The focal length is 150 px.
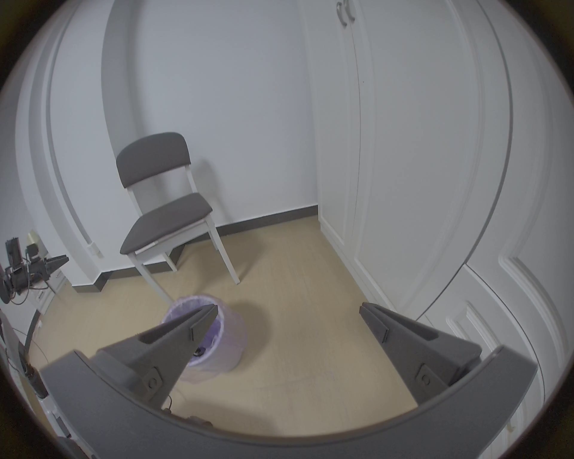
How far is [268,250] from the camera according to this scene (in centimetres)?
97.0

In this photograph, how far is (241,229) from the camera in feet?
3.84

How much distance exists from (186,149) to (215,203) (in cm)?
42.6

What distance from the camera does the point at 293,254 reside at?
0.92 meters

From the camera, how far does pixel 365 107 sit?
1.121 feet

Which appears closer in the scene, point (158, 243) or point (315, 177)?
point (158, 243)

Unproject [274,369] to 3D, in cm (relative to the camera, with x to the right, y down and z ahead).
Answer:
(-4.4, 49.0, 43.3)

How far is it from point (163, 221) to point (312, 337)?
726 mm

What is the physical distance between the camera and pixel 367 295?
0.60m

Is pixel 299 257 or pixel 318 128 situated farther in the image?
pixel 299 257

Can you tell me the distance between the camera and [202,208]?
1.777ft

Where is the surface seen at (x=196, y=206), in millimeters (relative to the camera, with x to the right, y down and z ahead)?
(-367, -97, 571)

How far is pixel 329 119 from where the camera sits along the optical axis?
548 mm

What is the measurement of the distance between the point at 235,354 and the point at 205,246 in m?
0.87

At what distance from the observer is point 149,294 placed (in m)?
0.72

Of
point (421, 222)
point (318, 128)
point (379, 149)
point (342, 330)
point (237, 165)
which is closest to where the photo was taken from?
point (421, 222)

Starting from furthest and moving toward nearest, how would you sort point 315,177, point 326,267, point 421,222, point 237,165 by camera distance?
point 315,177, point 237,165, point 326,267, point 421,222

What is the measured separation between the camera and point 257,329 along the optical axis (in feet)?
1.87

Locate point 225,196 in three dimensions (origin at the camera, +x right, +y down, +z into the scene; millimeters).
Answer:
(-426, -231, 1017)

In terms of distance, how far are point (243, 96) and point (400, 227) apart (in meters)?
1.01

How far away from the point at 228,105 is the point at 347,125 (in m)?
0.71

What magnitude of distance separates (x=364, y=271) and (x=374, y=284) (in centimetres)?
6.9
